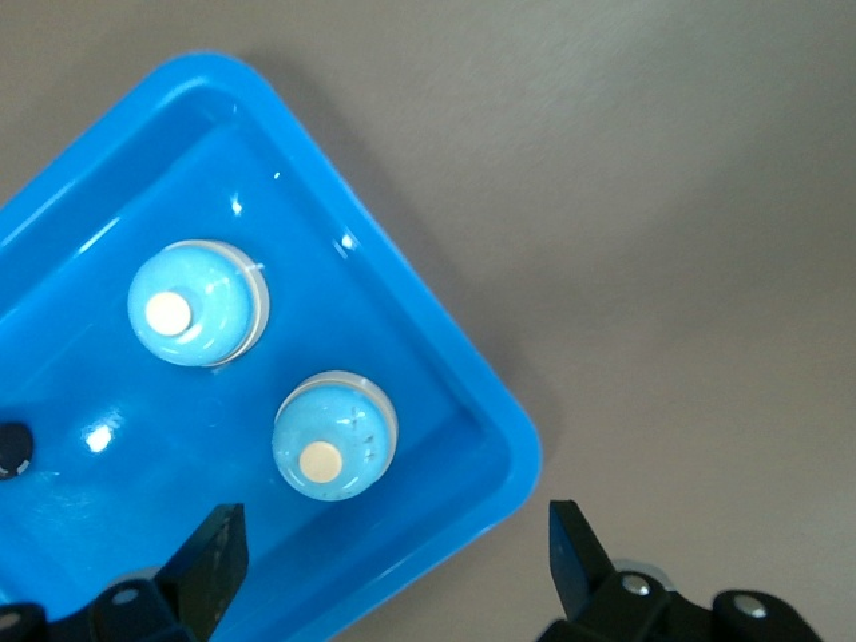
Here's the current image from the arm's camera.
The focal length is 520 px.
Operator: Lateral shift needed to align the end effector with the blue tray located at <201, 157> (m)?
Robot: I need to move sideways to line up with the blue tray located at <201, 157>, and the move is 0.105 m to the left.
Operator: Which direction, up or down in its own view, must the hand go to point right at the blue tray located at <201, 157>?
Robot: To face the blue tray located at <201, 157> head-on, the arm should shift in its camera frame up.
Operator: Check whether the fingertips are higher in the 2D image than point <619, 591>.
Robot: Yes.
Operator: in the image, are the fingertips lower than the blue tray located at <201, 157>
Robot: Yes.
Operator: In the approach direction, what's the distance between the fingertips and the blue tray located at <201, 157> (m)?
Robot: For the fingertips to be even with the blue tray located at <201, 157>, the arm must advance 0.114 m.
